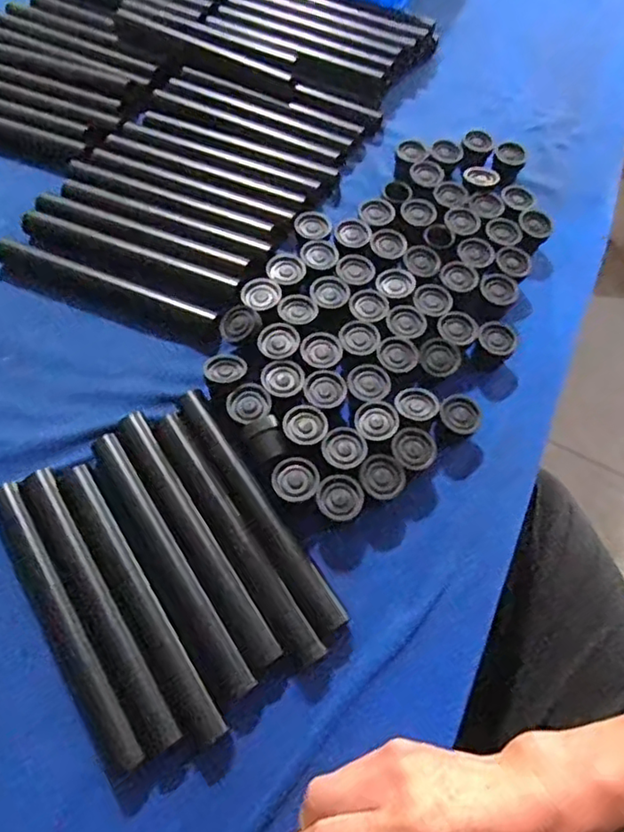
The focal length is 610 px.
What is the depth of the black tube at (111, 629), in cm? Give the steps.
Edges: (31, 477), (166, 748)
Actual span ≈ 21.2 cm
Span in pixels = √((166 - 31)² + (748 - 477)²) = 303 px
Distance = focal length × actual span / span in pixels = 610 × 21.2 / 303 = 42.7 cm
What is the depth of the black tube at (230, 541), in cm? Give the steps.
Edges: (159, 420), (312, 661)
Actual span ≈ 21.7 cm
Span in pixels = √((312 - 159)² + (661 - 420)²) = 285 px
Distance = focal length × actual span / span in pixels = 610 × 21.7 / 285 = 46.4 cm
